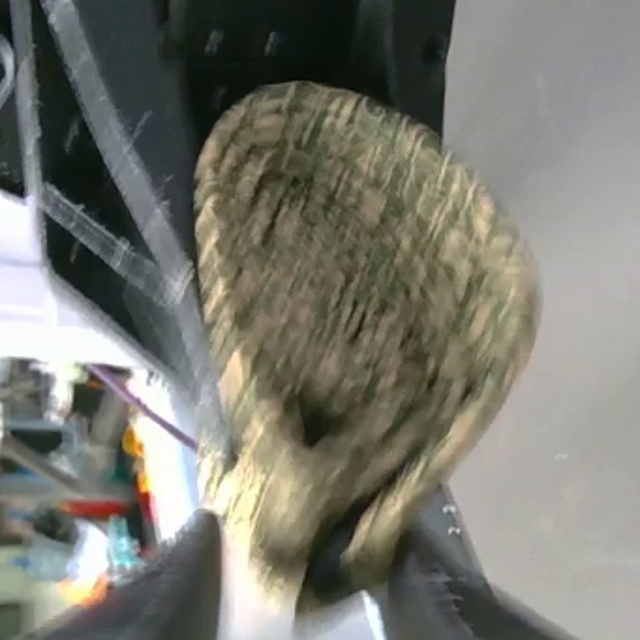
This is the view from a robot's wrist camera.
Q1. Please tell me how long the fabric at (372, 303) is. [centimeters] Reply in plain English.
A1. That's around 9.5 cm.

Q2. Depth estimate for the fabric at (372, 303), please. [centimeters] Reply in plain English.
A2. I'd say 14.0 cm.

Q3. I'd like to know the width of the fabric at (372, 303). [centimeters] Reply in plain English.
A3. I'd say 5.6 cm.

